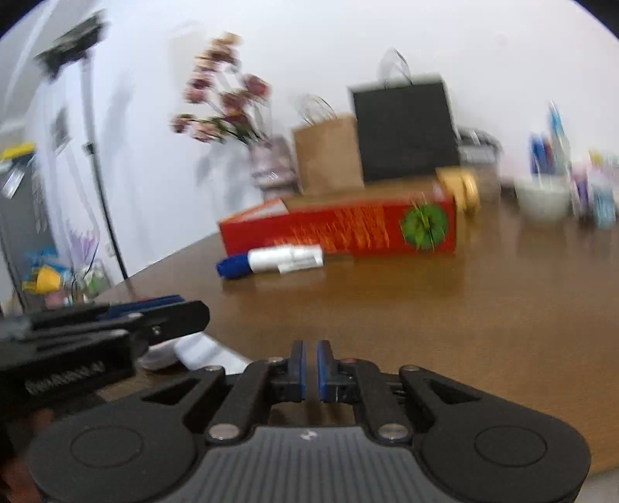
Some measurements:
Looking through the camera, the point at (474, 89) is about 579 millimeters away.
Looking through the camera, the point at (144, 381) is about 198 millimeters away.
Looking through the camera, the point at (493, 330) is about 176 millimeters away.
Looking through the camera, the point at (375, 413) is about 64 millimeters away.
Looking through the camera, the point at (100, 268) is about 1588 millimeters away.
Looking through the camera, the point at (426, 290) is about 254 millimeters away.
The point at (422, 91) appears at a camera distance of 562 millimeters.
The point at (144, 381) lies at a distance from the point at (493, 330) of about 274 millimeters.
